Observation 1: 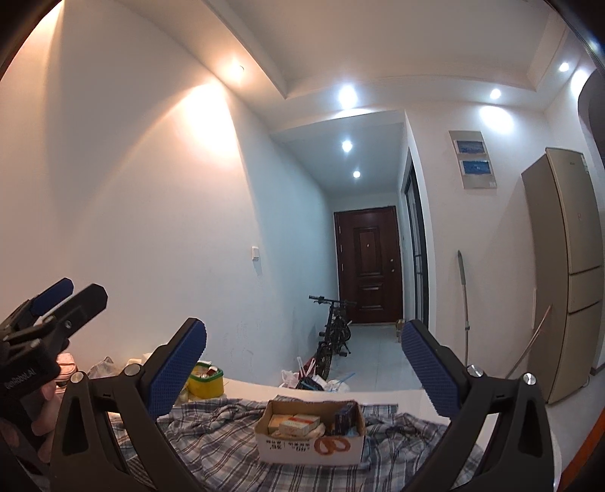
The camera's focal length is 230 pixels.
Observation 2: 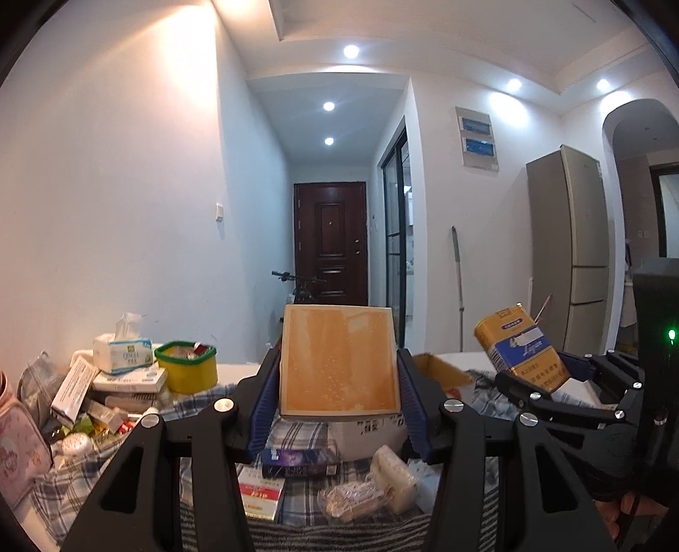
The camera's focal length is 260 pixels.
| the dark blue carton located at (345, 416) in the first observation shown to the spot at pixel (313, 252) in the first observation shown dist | 2.70 m |
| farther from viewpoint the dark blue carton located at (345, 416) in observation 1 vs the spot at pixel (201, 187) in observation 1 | The spot at pixel (201, 187) in observation 1 |
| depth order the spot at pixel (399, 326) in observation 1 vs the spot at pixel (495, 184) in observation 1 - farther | The spot at pixel (399, 326) in observation 1 |
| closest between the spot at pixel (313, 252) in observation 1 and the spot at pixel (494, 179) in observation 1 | The spot at pixel (494, 179) in observation 1 |
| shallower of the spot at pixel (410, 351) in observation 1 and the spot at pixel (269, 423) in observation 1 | The spot at pixel (410, 351) in observation 1 |
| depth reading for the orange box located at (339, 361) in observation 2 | 0.10 m |
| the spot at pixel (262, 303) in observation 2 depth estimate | 2.29 m |
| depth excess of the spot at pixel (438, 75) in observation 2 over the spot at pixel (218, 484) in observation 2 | 1.52 m |
